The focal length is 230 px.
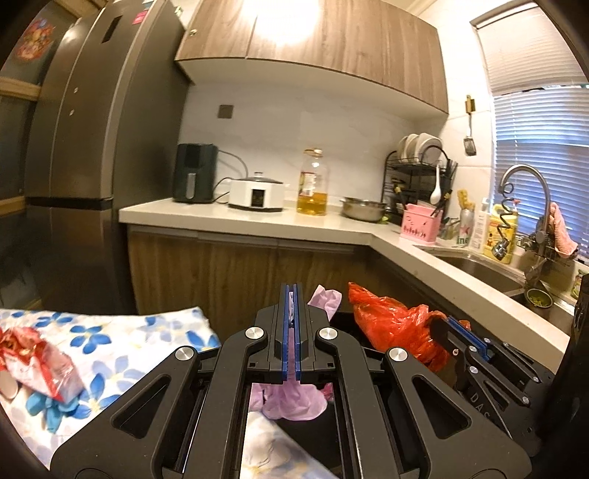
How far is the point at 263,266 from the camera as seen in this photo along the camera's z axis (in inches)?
31.85

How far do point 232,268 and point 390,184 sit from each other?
1.103 meters

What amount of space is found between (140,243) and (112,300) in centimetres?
26.6

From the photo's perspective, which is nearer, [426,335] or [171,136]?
[426,335]

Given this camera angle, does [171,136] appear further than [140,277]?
Yes

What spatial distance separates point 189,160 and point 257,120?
0.479 metres

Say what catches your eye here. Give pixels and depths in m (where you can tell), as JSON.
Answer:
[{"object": "red-and-clear wrapper", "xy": [35, 356]}, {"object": "floral tablecloth", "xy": [122, 347], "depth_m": 0.275}, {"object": "grey fridge", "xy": [85, 147]}, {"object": "white counter", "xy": [257, 224], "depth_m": 0.763}, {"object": "pink plastic bag", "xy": [294, 399]}]

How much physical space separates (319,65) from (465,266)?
43.34 inches

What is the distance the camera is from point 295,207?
1.288 m

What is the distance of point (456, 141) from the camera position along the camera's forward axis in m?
0.925

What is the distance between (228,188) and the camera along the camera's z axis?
119.2 centimetres

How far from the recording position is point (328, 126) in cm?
124.3

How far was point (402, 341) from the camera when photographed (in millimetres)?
147

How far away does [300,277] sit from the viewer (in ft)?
2.744

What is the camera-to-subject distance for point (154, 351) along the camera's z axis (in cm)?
30.3

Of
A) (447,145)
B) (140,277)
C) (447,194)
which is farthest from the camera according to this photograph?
(447,145)

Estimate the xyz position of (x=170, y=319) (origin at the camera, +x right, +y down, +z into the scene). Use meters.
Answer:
(-0.263, 0.184, 0.412)

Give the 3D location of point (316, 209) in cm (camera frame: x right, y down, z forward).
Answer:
(12.1, -12.7, 112.2)
